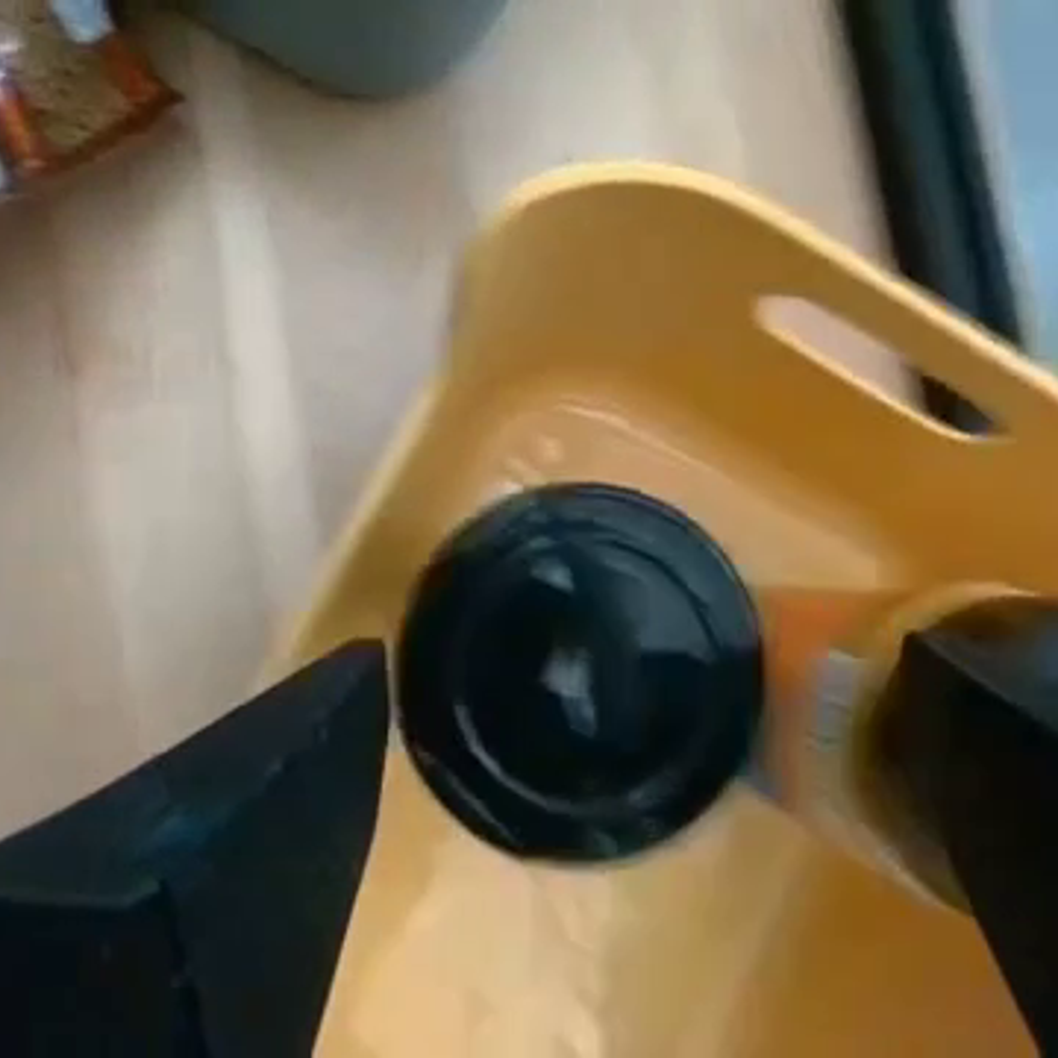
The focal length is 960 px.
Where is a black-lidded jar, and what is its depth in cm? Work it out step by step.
Position in the image: (583, 642)
Edge pixels: (580, 486), (580, 859)
Apparent span = 859 - 486 = 373 px
Actual span: about 4.4 cm
Distance from the camera = focal length * actual span / apparent span = 960 * 4.4 / 373 = 11.3 cm
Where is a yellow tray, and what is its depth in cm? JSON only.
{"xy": [739, 944], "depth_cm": 21.8}
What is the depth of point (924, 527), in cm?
20.5
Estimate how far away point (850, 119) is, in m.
0.242
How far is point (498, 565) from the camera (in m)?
0.112
